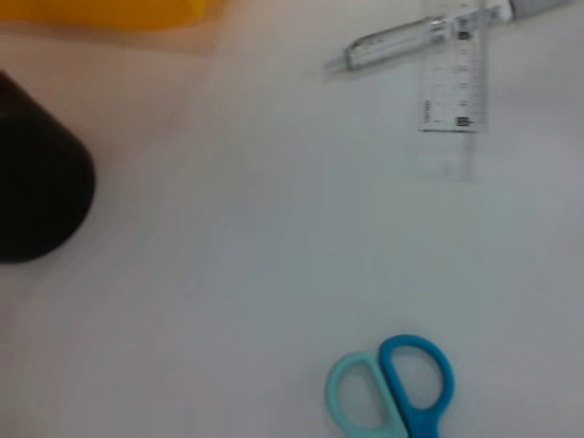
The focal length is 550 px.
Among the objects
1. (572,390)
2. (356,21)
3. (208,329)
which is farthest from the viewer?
(356,21)

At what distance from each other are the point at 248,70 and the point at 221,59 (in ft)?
0.06

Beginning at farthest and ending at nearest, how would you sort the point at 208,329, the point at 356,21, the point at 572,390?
the point at 356,21
the point at 208,329
the point at 572,390

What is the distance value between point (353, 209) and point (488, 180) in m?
0.06

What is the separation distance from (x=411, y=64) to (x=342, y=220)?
9.0 centimetres

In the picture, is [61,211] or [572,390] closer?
[572,390]

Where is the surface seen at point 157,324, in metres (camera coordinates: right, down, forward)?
(-0.060, 0.048, 0.259)

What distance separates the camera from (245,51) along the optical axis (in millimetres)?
302

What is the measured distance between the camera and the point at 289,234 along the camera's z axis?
0.864ft

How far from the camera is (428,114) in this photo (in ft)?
0.83

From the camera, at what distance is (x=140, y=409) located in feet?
0.81

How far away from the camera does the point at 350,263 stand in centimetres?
25.4

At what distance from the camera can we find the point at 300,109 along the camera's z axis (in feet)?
0.94

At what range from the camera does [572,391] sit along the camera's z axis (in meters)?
0.22

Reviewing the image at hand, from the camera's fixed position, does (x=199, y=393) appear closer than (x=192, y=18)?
Yes

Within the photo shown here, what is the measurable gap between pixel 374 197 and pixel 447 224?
0.04 metres

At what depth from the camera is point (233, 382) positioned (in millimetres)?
245

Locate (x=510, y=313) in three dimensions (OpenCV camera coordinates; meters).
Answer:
(0.095, 0.039, 0.236)

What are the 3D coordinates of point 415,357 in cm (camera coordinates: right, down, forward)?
(5.5, 5.7, 23.6)

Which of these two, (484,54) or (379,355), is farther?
(484,54)

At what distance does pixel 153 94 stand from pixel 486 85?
0.557ft

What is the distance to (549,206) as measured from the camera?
0.816 ft

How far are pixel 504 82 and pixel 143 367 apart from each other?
0.712 ft
